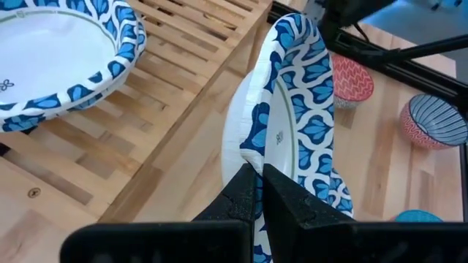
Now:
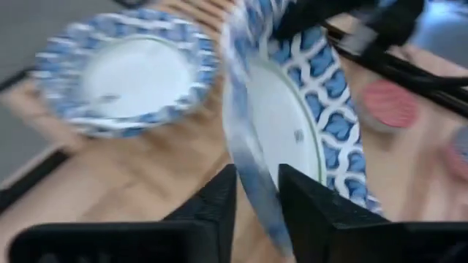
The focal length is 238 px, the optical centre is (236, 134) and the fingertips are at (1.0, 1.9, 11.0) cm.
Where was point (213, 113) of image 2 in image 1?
[139, 92]
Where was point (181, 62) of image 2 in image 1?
[103, 38]
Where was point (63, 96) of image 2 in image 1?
out of view
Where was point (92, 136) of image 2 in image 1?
out of view
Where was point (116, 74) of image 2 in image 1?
[12, 56]
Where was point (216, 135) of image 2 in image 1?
[149, 119]
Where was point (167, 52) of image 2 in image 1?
[83, 28]
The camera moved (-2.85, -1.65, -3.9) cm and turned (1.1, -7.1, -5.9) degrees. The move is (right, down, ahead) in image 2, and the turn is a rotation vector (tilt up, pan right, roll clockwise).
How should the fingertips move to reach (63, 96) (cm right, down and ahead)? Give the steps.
In image 1: out of view, so can't triangulate
Estimated depth ~ 24.0 cm
Right of the camera ~ -17.7 cm
Down from the camera ~ -3.9 cm
Offset = (right, down, depth) - fingertips = (-17.7, -3.9, 24.0) - (1.0, 1.9, 11.0) = (-18.7, -5.8, 13.0) cm
Between the fingers? no
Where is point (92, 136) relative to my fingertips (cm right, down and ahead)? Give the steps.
In image 1: out of view, so can't triangulate
Estimated depth ~ 27.1 cm
Right of the camera = (x - centre x) * depth / focal length = (92 - 236) * 27.1 / 238 = -16.4 cm
Down from the camera = (y - centre y) * depth / focal length = (136 - 134) * 27.1 / 238 = 0.2 cm
Offset = (right, down, depth) - fingertips = (-16.4, 0.2, 27.1) - (1.0, 1.9, 11.0) = (-17.4, -1.7, 16.1) cm
Between the fingers? no
